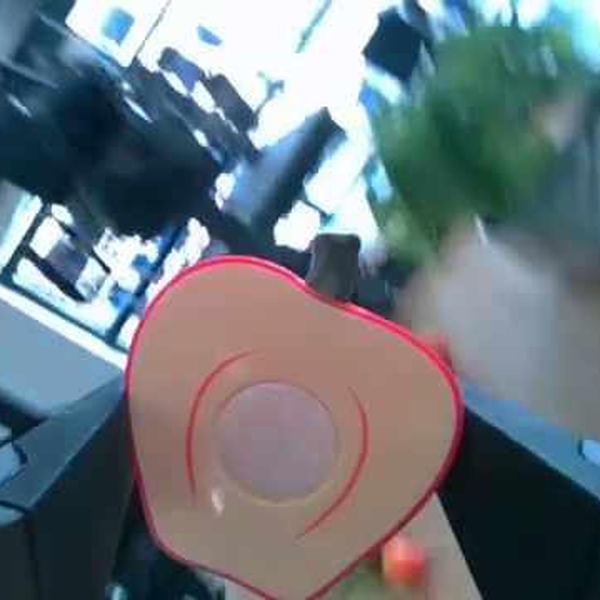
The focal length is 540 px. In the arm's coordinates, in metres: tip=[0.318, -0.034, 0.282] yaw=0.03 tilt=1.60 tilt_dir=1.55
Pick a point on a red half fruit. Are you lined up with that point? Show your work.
Red half fruit: pixel (294, 424)
Spot straight below the gripper: right of the picture
Gap right in the picture ≈ 0.003 m
Gap up in the picture ≈ -0.021 m
Picture right, in the arm's axes = (cos(yaw), sin(yaw)) = (cos(0.03), sin(0.03)) = (1.000, 0.030)
Picture up, in the arm's axes = (-sin(yaw), cos(yaw)) = (-0.030, 1.000)
Move = gap right × picture right + gap up × picture up = 0.003 × (1.000, 0.030) + (-0.021) × (-0.030, 1.000) = (0.004, -0.021) m
Goal = tip + move = (0.318, -0.034) + (0.004, -0.021) = (0.322, -0.055) m
Length of the move = √(0.004² + (-0.021)²) = 0.021 m
Lined up (within 0.02 m)? 0.021 ≥ 0.02, so no
